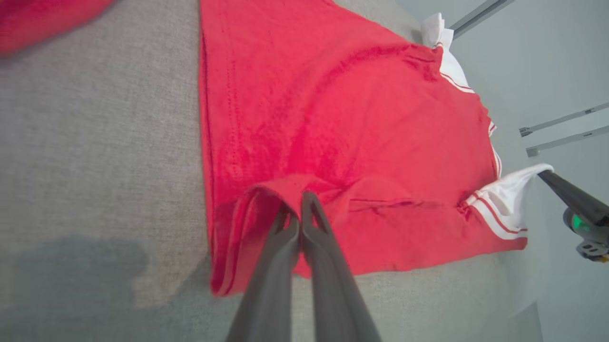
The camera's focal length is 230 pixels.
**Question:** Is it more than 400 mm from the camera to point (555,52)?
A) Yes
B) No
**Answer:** A) Yes

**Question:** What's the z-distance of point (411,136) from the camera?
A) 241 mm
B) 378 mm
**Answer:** A) 241 mm

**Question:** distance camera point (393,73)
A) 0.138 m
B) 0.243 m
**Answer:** B) 0.243 m

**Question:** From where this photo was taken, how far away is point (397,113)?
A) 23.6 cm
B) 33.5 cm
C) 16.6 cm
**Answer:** A) 23.6 cm

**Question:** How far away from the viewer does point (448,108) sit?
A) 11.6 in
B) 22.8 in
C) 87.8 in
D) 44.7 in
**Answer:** A) 11.6 in

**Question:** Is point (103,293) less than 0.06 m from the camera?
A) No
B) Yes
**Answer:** A) No

